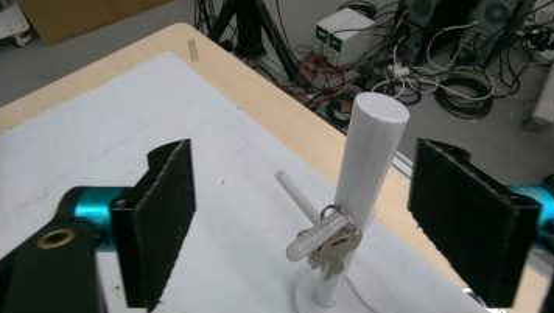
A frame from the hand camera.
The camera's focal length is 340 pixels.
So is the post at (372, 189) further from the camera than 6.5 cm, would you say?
Yep.

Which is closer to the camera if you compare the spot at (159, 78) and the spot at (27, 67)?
spot at (159, 78)

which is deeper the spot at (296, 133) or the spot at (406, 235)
spot at (296, 133)

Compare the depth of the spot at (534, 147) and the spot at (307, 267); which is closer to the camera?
spot at (307, 267)

